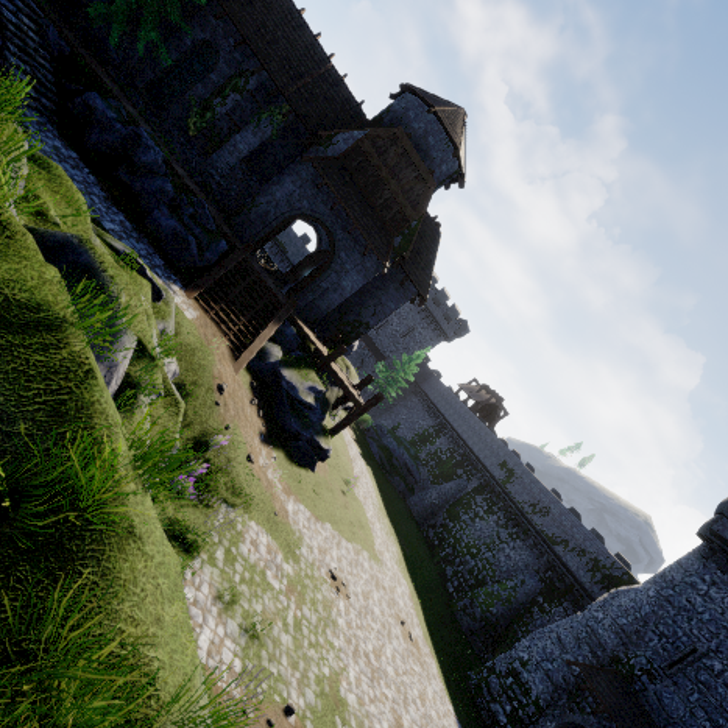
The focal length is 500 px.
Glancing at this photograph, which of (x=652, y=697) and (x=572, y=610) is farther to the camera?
(x=572, y=610)

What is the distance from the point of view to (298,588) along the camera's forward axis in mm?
14713

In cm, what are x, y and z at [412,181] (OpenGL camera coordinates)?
(225, 859, -2399)

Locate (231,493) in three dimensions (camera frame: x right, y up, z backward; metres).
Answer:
(-4.05, -3.96, -14.95)

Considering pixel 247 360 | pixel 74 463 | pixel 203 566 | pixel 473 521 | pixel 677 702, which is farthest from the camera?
pixel 473 521

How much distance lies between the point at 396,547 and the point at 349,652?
1492 centimetres

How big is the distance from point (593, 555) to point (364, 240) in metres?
23.7

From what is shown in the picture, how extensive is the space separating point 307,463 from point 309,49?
809 inches

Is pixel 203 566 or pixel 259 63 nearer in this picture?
pixel 203 566

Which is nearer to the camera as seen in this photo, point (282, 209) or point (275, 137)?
point (282, 209)

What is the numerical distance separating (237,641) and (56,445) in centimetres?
843

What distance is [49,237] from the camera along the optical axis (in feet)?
25.8

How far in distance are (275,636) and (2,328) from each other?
10475 mm

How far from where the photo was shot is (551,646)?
79.4 feet

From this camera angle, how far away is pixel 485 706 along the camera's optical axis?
23.4 m

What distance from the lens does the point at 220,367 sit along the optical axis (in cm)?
1681

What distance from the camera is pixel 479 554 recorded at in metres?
37.2

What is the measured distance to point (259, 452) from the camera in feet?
59.8

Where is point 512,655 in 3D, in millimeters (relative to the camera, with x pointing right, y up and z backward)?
(7417, -14691, -24756)

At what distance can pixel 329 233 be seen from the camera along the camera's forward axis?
2407 centimetres

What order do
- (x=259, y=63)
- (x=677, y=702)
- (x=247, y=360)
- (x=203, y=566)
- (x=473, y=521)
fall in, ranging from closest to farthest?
(x=203, y=566), (x=247, y=360), (x=677, y=702), (x=259, y=63), (x=473, y=521)

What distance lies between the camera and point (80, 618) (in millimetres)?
3416

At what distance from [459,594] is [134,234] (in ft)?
103
